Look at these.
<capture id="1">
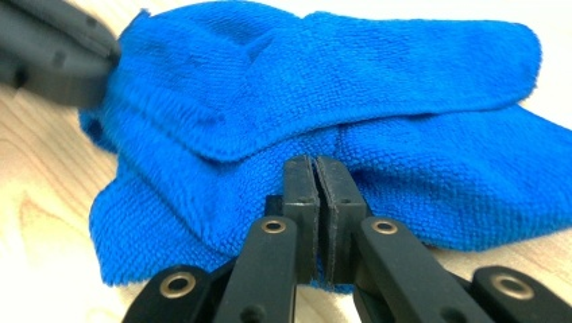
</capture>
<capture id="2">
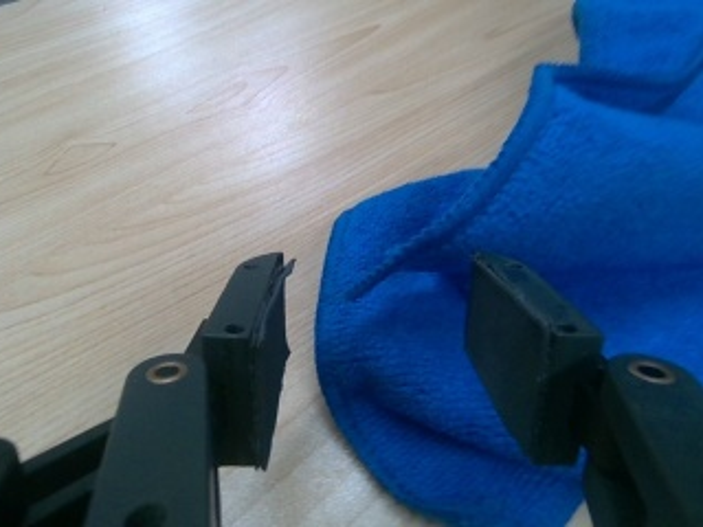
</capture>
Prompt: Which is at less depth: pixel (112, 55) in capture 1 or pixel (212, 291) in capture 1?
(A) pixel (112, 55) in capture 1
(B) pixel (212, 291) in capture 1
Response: B

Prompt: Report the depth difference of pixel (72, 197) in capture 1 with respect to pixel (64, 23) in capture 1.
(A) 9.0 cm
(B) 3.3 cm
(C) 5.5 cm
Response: B

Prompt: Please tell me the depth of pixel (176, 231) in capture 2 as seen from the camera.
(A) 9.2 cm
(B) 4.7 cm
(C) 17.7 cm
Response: C

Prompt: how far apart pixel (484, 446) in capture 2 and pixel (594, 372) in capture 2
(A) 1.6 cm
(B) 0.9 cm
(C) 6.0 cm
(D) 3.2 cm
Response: C

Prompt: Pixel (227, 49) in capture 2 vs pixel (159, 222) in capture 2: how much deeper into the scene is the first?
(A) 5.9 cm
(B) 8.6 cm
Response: B

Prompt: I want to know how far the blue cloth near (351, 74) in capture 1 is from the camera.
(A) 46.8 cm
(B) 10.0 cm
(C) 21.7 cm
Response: B

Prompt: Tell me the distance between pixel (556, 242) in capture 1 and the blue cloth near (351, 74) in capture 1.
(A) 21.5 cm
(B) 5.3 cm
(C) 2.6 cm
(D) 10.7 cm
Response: D

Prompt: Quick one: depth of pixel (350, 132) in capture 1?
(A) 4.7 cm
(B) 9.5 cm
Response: B

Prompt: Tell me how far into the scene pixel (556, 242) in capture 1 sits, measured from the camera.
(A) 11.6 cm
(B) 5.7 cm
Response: A

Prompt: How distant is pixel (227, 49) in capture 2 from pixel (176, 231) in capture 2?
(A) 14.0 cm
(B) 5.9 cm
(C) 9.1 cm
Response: A

